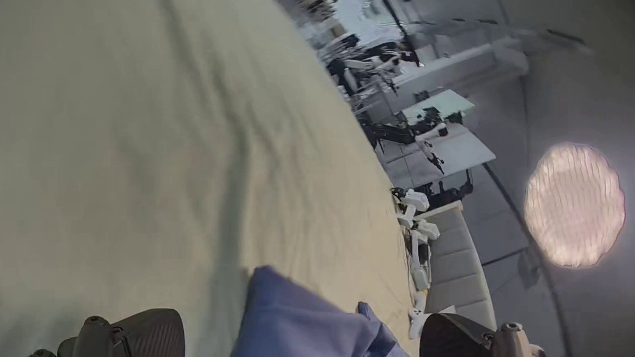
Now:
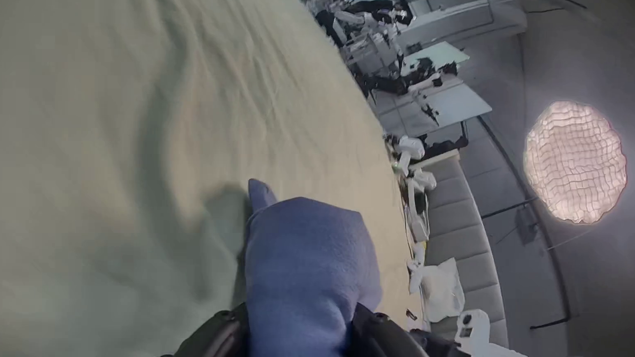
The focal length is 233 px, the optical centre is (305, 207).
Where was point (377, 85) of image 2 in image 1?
[386, 135]
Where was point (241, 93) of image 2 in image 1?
[283, 176]
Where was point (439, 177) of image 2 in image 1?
[442, 228]
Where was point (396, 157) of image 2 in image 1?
[402, 209]
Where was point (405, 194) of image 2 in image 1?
[409, 245]
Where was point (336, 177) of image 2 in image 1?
[351, 239]
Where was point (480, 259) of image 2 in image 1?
[479, 307]
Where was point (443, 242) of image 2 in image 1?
[444, 290]
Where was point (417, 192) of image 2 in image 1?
[421, 242]
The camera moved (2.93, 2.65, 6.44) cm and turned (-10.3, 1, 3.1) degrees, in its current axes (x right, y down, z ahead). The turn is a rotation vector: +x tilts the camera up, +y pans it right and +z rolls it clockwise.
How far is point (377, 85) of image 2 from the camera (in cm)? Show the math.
Match in image 1: (386, 135)
Lens distortion: too large to triangulate
Depth ≈ 250.0 cm
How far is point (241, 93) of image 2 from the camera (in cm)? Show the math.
Match in image 1: (283, 176)
Lens distortion: too large to triangulate
Depth ≈ 21.0 cm
